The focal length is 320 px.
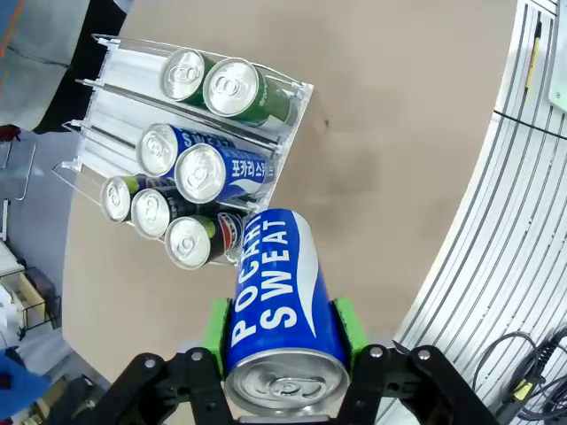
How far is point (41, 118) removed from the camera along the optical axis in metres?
0.518

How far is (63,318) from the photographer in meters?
0.576

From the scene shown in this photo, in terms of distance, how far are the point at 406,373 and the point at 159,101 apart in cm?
46.2

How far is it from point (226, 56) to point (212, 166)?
0.707 feet

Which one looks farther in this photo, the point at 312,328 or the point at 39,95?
the point at 39,95

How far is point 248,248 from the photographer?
175mm

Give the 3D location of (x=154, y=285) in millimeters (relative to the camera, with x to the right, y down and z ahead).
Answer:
(-210, 114, 475)

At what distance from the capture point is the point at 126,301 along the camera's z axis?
50.0 cm

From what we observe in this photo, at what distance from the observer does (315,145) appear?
38.0cm

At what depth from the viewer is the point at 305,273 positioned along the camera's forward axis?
144mm

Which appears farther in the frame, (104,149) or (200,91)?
(104,149)

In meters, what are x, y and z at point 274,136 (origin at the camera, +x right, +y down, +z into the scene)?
(-0.014, -0.096, 0.381)

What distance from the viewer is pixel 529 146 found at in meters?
0.412

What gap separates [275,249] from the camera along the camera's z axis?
159 millimetres

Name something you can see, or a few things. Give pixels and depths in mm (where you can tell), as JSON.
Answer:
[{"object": "clear-plastic three-lane dispenser", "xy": [116, 88]}, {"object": "slim blue Pocari Sweat can", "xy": [275, 293], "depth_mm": 128}]

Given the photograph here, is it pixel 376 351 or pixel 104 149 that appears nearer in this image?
pixel 376 351

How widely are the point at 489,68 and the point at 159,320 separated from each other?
0.609 meters

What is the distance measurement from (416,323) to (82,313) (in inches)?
25.51
